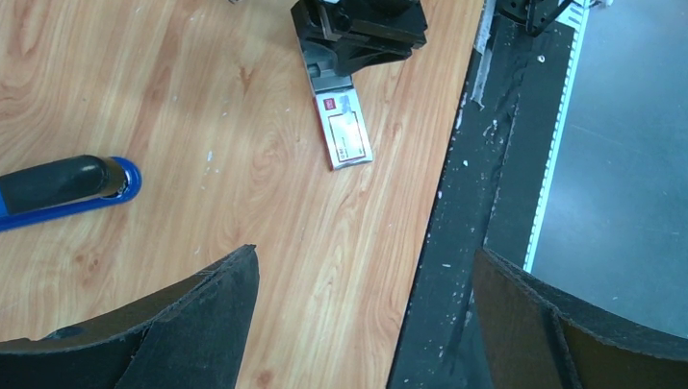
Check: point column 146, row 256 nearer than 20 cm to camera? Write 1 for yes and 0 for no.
0
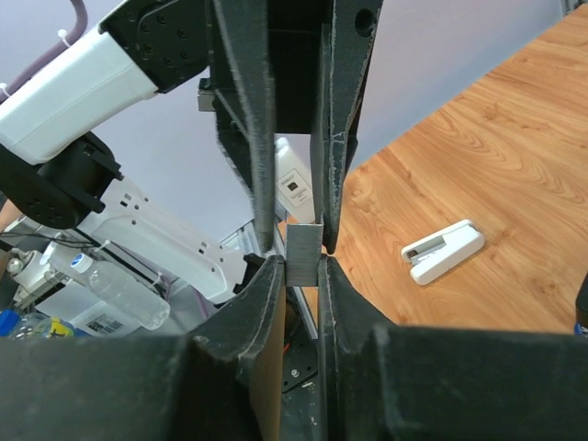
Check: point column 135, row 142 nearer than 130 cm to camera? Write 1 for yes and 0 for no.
1
